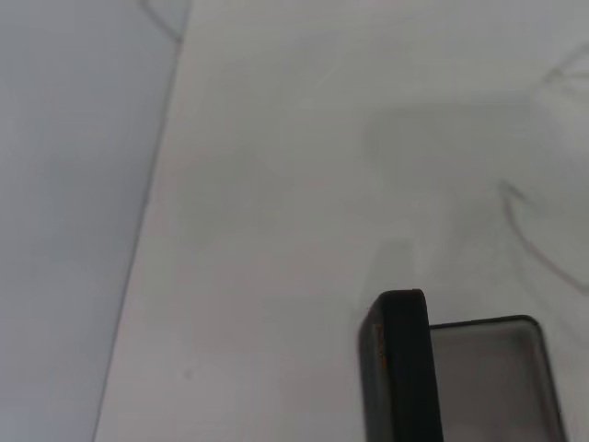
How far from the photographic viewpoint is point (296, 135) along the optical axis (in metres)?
0.400

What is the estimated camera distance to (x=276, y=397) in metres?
0.339

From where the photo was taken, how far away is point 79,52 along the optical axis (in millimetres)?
393

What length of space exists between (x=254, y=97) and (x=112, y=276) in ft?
0.563

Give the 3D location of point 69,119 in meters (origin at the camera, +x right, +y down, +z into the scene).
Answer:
(-0.148, -0.071, 0.383)

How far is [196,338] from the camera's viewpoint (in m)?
0.381

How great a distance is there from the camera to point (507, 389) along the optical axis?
0.281 m

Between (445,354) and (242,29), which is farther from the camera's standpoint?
(242,29)

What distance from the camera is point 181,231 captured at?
420 mm

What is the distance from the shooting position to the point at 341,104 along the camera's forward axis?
1.281 feet

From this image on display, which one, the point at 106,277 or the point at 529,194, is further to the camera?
the point at 106,277

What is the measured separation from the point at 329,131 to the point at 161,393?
8.33 inches

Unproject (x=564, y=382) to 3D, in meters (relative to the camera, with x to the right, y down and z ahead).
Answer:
(0.132, 0.076, 0.271)

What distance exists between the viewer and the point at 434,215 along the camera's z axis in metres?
0.330

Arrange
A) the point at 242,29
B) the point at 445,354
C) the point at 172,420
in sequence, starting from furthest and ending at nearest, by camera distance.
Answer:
the point at 242,29 → the point at 172,420 → the point at 445,354

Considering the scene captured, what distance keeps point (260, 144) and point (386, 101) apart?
9.7 centimetres

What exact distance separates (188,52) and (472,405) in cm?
36.0

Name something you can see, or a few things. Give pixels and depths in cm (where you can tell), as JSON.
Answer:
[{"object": "black glasses case", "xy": [405, 369]}, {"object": "white counter", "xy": [277, 184], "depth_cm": 39.3}]
